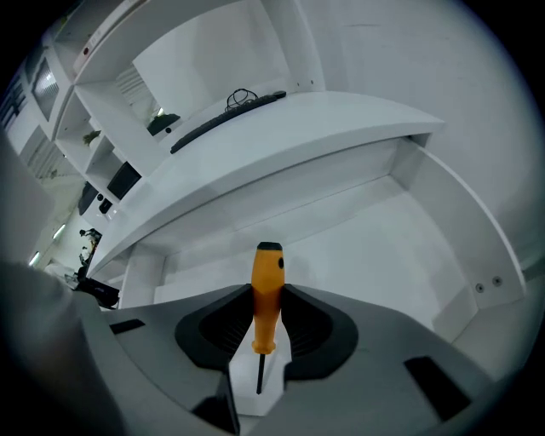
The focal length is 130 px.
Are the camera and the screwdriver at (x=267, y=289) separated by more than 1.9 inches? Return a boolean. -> True
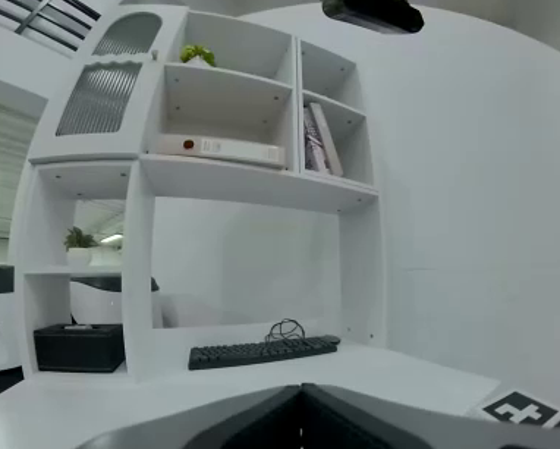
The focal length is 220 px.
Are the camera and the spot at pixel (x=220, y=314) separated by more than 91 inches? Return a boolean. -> False
